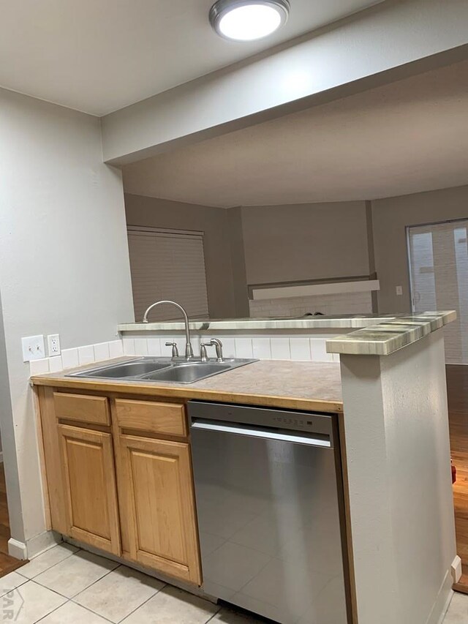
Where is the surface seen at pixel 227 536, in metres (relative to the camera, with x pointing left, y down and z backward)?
(0.02, 0.83, -1.80)

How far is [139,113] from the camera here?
2.69m

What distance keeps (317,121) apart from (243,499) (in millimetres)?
2477

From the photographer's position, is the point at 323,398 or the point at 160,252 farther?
the point at 160,252

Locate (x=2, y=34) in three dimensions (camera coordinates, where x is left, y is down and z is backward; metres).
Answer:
(0.93, -1.11, -1.96)

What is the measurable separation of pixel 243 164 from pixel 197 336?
2010mm

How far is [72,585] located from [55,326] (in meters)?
1.24

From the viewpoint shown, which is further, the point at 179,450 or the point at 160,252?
the point at 160,252

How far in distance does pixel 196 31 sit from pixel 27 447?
2.09 metres

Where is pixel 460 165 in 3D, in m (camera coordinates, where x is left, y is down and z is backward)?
(-2.24, -1.45, -4.83)

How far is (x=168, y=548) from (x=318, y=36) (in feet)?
7.25

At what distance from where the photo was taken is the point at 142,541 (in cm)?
210

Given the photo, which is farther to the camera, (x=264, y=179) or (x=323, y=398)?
(x=264, y=179)

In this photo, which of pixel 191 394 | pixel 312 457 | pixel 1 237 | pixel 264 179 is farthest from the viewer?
pixel 264 179

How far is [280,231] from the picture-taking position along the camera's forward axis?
6047 millimetres

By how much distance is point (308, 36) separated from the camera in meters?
2.07

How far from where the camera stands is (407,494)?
1497 millimetres

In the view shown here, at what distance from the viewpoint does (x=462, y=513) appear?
8.23 ft

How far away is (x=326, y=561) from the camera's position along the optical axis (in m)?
1.55

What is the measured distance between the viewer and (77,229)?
8.96 feet

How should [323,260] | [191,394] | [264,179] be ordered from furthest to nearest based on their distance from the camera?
[323,260]
[264,179]
[191,394]

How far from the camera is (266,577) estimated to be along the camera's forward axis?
1715 mm

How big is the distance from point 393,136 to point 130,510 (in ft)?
10.3
